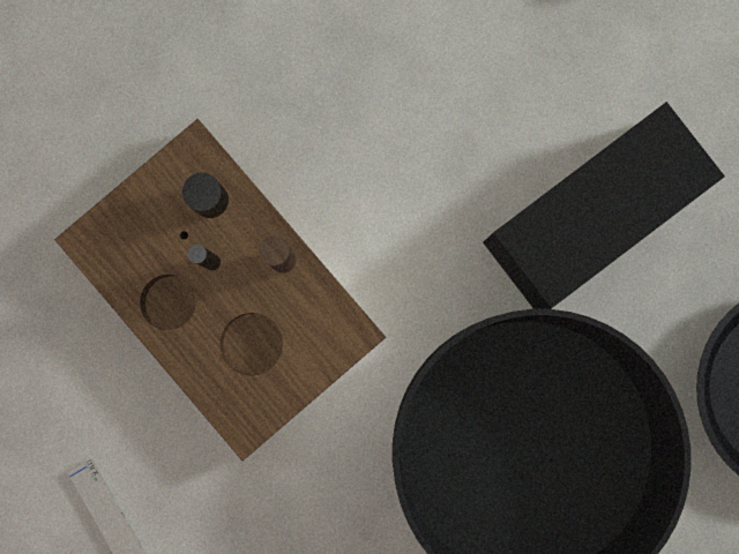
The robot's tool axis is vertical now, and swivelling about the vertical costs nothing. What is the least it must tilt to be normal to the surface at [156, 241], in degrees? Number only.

0

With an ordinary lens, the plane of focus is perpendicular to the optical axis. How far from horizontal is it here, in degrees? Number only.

3

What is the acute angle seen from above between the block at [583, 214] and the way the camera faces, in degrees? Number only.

52

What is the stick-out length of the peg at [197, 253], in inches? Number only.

2.1

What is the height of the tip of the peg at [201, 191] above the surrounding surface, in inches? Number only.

1.2

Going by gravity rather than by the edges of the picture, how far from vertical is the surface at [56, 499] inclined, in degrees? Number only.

90

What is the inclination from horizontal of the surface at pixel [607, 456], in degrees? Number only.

0

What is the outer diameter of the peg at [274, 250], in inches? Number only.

0.5

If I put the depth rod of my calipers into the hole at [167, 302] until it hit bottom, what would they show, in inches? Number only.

0.6

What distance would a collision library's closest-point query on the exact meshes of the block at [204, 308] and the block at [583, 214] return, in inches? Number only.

2.8

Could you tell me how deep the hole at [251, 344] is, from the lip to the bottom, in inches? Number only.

0.5

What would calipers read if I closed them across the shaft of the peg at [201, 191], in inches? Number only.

0.7

